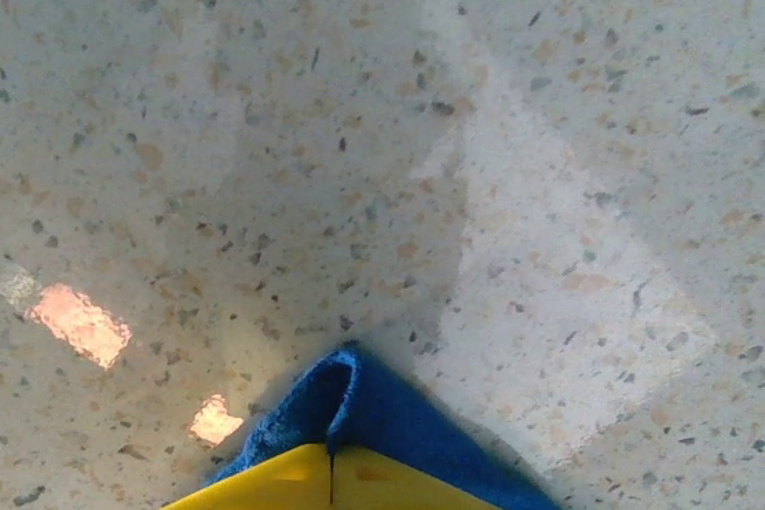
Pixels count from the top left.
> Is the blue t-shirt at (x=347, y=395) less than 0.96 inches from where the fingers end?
Yes
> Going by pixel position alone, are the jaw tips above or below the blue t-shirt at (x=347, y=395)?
Below
